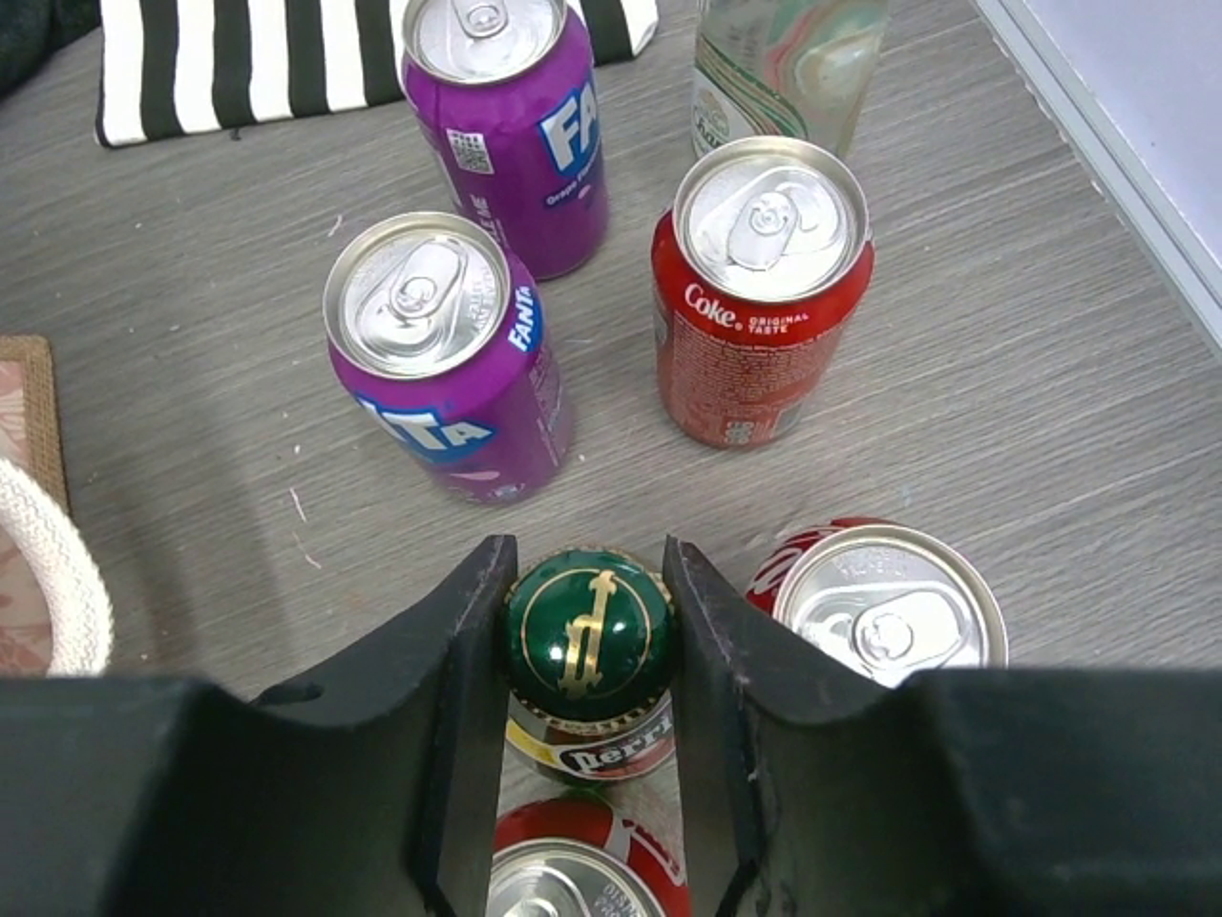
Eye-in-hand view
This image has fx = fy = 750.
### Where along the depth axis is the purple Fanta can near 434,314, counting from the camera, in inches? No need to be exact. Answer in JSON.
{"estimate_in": 8}

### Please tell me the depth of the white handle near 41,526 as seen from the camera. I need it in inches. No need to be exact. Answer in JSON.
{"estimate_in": 8}

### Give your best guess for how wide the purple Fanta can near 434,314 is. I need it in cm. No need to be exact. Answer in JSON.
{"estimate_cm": 6}

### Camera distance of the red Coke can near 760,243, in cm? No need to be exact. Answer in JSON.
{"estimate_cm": 21}

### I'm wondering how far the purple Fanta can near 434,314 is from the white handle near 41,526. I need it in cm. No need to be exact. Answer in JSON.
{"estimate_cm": 12}

